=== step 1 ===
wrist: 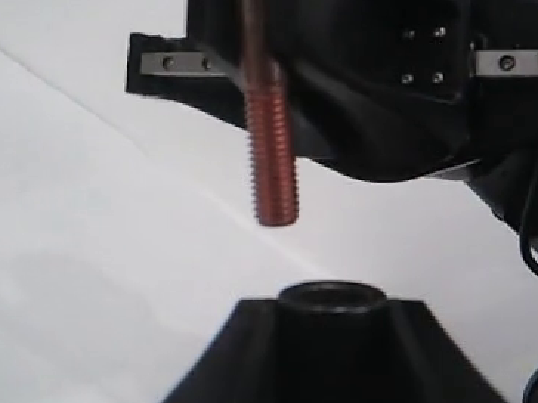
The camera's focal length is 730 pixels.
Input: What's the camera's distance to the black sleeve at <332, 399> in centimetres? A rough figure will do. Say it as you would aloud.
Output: eleven centimetres
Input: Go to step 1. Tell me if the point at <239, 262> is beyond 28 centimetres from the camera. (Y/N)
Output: Y
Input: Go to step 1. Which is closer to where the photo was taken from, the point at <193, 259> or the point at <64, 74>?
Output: the point at <193, 259>
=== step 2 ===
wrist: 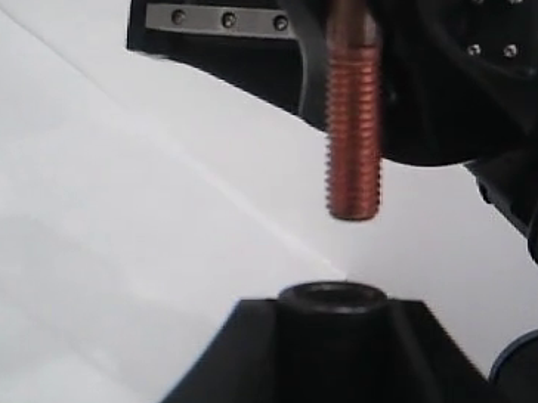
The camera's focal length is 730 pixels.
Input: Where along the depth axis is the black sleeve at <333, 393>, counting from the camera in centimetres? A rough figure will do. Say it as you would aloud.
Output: eleven centimetres
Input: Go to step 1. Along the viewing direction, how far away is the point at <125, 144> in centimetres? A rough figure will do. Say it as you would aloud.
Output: seventy-five centimetres
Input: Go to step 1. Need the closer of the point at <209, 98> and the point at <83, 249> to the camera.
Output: the point at <209, 98>
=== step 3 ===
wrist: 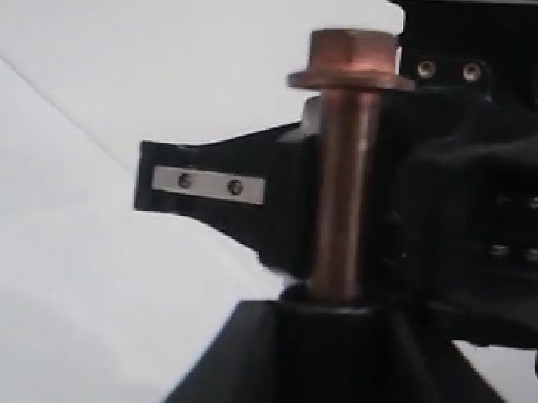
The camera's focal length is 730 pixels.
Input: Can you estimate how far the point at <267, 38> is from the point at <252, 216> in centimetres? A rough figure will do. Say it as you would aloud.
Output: fifty-six centimetres
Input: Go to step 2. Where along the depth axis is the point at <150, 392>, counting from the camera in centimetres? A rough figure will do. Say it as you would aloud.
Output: forty-one centimetres
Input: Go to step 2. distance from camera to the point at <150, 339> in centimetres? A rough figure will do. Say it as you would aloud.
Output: forty-five centimetres
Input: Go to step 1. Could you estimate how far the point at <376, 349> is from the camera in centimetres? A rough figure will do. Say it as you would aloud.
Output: eleven centimetres
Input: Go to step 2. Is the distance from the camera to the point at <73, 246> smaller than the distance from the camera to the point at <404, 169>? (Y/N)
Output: Y
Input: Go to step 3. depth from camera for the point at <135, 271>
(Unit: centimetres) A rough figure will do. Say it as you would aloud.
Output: sixty centimetres
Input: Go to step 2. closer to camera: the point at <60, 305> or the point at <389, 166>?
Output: the point at <60, 305>
